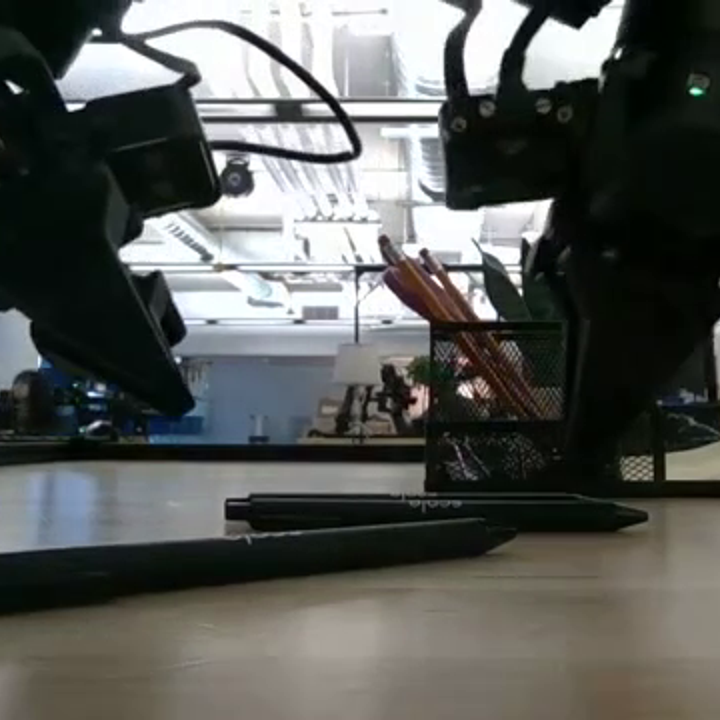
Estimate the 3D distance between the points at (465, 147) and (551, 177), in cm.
3.4
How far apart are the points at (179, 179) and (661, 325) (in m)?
0.222
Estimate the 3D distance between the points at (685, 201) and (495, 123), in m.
0.077
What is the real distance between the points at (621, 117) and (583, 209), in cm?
5.6
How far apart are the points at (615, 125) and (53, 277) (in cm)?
20.3
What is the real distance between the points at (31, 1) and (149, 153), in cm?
7.4
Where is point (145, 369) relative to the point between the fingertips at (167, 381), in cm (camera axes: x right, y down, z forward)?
-0.1, -0.5, -1.6
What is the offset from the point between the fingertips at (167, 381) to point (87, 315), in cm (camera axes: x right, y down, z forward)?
-2.1, -2.4, -1.7
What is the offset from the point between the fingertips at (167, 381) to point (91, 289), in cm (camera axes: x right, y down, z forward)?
-2.1, -3.3, -1.5
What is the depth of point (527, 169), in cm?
22.9
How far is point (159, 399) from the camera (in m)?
0.255
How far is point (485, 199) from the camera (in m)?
0.264
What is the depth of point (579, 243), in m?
0.269
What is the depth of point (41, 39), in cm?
19.9
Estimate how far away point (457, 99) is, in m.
0.223
